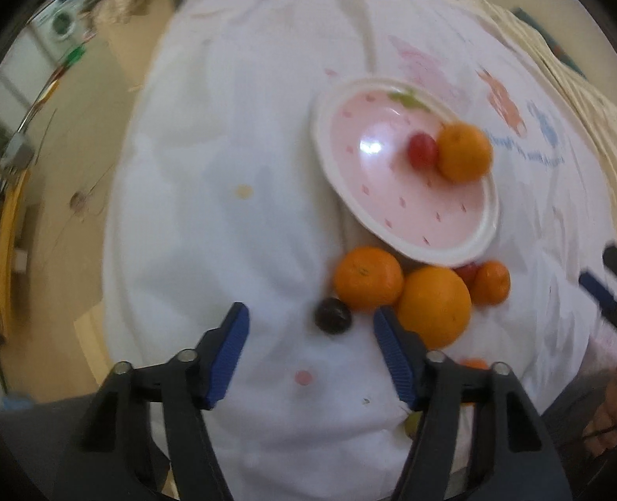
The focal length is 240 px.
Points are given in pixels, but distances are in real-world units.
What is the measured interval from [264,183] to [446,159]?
16.1 cm

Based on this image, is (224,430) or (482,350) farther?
(482,350)

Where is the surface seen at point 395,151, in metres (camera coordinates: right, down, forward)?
(0.081, -0.092, 0.203)

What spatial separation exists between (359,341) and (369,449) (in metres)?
0.088

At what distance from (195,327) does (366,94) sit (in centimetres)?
24.3

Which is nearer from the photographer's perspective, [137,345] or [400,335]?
[400,335]

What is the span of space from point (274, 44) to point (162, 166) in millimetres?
182

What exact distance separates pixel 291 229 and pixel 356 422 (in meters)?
0.141

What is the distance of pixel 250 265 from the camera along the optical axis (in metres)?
0.145

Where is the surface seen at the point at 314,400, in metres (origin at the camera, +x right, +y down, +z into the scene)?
(0.004, 0.096, 0.133)

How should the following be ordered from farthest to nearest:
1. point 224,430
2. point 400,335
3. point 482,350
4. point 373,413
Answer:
point 482,350 > point 373,413 > point 224,430 > point 400,335

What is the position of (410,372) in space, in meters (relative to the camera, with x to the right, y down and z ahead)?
(0.034, 0.042, 0.069)

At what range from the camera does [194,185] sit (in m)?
0.140

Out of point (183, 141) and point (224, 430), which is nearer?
point (224, 430)

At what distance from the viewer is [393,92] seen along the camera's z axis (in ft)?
0.660

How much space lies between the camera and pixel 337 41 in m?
0.213

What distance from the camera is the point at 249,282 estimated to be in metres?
0.144

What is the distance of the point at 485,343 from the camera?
0.167m

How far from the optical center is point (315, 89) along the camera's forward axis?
189mm

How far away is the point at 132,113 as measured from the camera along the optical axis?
176 mm

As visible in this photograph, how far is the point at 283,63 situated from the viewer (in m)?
0.187

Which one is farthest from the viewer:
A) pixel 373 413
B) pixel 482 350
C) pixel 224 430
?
pixel 482 350

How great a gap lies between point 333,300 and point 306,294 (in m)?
0.020
